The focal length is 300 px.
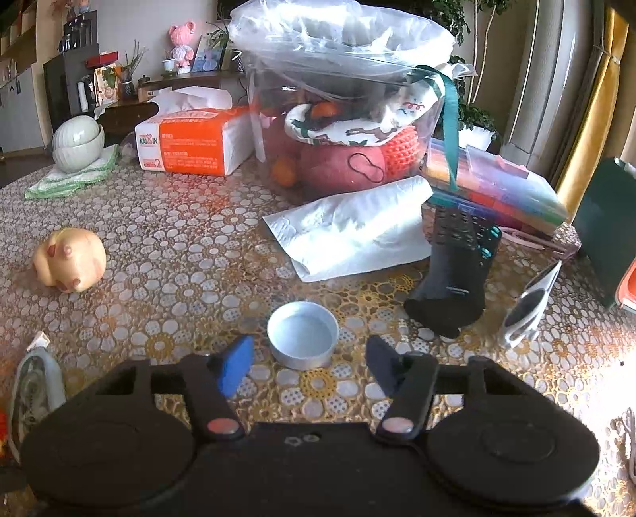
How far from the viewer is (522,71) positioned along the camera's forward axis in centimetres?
85.3

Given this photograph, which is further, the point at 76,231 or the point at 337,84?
the point at 337,84

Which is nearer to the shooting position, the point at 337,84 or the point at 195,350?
the point at 195,350

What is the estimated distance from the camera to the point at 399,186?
0.224m

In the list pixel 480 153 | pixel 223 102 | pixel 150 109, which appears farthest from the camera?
pixel 150 109

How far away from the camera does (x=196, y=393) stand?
6.7cm

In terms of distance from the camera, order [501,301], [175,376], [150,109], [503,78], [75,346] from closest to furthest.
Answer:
[175,376], [75,346], [501,301], [503,78], [150,109]

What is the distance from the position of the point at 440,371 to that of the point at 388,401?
7.5 cm

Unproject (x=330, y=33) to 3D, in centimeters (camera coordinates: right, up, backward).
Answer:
(1.5, 19.6, -18.5)

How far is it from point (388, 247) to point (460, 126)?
1.192 meters

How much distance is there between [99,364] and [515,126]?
5.109 feet

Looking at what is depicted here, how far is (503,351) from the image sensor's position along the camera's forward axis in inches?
6.71

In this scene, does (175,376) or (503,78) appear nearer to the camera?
(175,376)

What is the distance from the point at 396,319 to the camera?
0.617 feet

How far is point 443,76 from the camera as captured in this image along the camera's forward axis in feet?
0.578

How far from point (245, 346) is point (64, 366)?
0.139 metres

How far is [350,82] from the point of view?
0.686 ft

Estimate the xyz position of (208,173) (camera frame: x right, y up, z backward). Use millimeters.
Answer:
(-118, 112, -312)

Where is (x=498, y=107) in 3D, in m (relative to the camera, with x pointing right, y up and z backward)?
(0.912, 0.806, -1.071)

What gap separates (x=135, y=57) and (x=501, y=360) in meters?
2.520

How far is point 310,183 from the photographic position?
0.280 m

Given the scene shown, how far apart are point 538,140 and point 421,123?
122.4 centimetres

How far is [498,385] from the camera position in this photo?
71 millimetres
